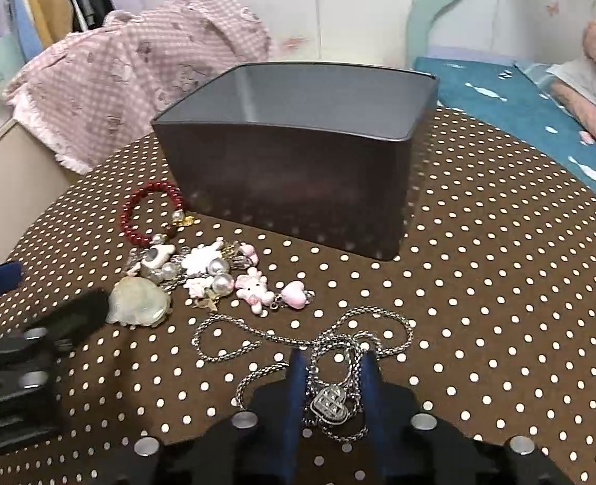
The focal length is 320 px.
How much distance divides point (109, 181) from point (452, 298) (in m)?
0.304

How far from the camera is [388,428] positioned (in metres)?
0.070

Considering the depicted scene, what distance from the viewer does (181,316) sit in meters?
0.157

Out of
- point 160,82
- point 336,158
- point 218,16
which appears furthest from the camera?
point 218,16

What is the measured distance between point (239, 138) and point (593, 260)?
217mm

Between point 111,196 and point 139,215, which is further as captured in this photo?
point 111,196

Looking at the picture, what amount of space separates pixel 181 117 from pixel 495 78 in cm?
137.5

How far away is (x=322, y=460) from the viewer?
0.334 ft

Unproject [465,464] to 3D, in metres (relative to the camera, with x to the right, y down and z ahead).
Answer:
(0.035, 0.047, 0.050)

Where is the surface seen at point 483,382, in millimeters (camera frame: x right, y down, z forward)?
(77, 57, 110)

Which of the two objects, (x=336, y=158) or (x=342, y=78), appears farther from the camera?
(x=342, y=78)

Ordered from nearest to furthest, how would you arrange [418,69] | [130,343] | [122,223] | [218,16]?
[130,343], [122,223], [218,16], [418,69]

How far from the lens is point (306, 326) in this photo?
0.144 metres

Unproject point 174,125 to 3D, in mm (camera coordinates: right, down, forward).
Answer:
(-67, -63, 157)

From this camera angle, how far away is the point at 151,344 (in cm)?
14.8

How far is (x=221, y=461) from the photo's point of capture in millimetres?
57

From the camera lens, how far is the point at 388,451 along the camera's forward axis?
0.203 ft

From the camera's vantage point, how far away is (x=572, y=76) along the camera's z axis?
0.786m

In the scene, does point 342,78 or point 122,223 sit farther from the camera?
point 122,223

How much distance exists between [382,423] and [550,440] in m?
0.089

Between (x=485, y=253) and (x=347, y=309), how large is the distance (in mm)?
83

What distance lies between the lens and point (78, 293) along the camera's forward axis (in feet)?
0.594

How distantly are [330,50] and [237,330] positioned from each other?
1.429 meters
